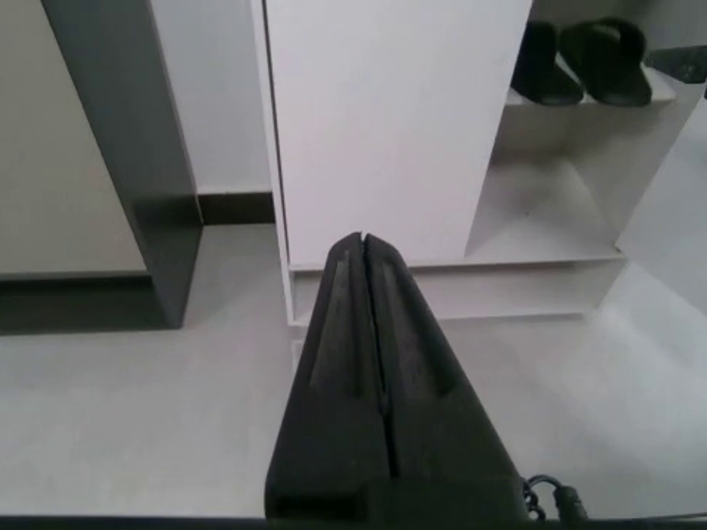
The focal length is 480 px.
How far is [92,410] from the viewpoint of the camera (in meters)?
0.653

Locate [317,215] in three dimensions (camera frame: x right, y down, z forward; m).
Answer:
(-0.046, -0.061, 0.603)

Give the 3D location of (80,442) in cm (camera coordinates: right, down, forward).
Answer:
(-36.9, 24.0, 62.0)

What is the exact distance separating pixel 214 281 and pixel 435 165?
1.481ft

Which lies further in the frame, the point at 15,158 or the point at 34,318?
the point at 34,318

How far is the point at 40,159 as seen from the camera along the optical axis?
20.28 inches

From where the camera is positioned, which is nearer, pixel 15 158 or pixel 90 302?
pixel 15 158

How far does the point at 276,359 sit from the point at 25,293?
1.440ft

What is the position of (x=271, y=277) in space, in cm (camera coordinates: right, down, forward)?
(-14.4, 2.3, 84.0)

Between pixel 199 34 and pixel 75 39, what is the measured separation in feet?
0.916

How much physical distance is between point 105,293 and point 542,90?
2.308 ft

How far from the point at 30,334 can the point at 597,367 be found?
878 mm

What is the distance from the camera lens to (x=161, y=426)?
2.101 ft

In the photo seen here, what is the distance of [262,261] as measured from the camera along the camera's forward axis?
2.840 feet

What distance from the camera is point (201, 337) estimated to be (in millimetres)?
744

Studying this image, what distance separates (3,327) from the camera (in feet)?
2.371

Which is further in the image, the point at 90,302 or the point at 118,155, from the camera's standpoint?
the point at 90,302

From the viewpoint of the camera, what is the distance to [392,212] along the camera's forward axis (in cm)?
61.0

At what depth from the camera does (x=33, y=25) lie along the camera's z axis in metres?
0.424

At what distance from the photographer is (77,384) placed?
2.228ft

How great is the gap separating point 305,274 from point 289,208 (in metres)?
0.176
